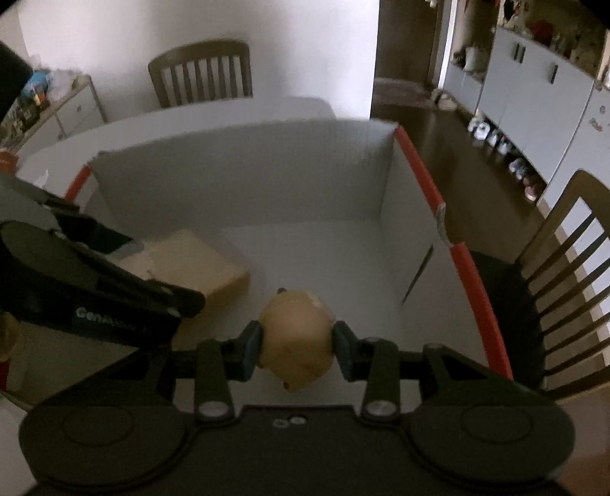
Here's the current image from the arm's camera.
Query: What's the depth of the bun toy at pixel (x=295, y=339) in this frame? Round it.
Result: 0.13 meters.
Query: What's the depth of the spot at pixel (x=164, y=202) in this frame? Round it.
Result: 0.24 meters.
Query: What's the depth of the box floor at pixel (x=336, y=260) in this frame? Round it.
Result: 0.25 meters.
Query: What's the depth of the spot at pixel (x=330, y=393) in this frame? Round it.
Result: 0.19 meters.
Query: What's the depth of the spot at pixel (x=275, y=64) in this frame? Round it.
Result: 0.97 meters.
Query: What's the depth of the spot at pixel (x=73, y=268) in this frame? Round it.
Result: 0.08 meters.
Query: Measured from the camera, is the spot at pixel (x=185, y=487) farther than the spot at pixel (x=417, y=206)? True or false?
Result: False.
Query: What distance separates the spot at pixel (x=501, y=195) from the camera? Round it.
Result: 1.43 meters.
